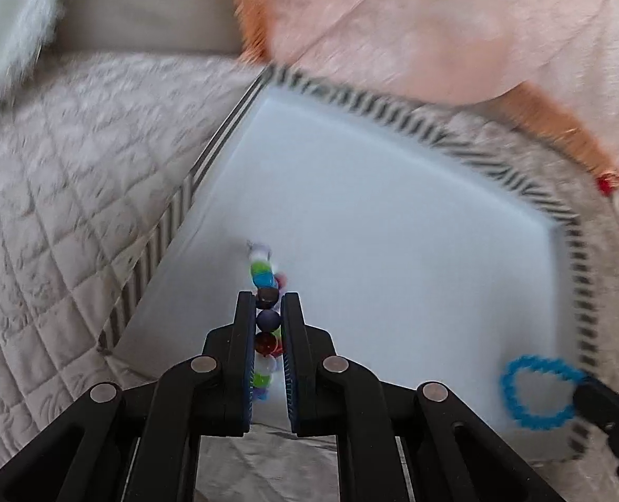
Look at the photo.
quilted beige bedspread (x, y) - (6, 224)
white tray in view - Yes.
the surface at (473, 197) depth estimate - 26 centimetres.
